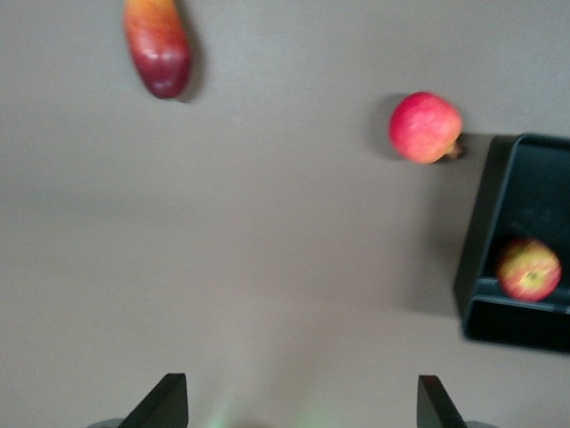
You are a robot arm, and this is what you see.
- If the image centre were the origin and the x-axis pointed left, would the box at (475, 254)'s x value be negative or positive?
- negative
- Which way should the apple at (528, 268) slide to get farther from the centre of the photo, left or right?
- right
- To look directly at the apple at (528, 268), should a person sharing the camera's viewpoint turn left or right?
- right
